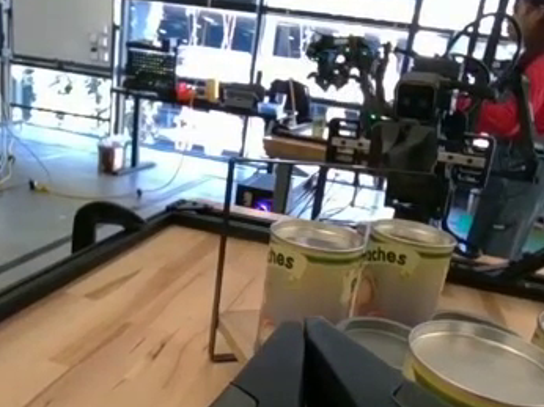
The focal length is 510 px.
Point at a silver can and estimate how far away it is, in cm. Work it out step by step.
Position in the image: (316, 249)
Endpoints: (267, 281), (352, 292)
Span in pixels = √((352 − 267)² + (292 − 281)²) = 86 px
True span ≈ 6.0 cm
Distance = focal length × true span ÷ span in pixels = 510 × 6.0 ÷ 86 = 35.6 cm
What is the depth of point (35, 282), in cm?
52.1
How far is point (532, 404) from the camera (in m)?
0.188
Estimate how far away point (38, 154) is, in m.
4.842
